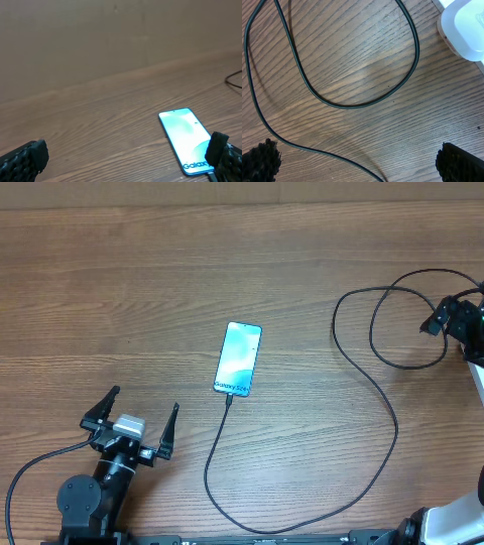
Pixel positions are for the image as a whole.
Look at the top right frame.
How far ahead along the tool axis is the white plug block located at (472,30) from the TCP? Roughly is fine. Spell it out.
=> five centimetres
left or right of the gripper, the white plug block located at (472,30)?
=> right
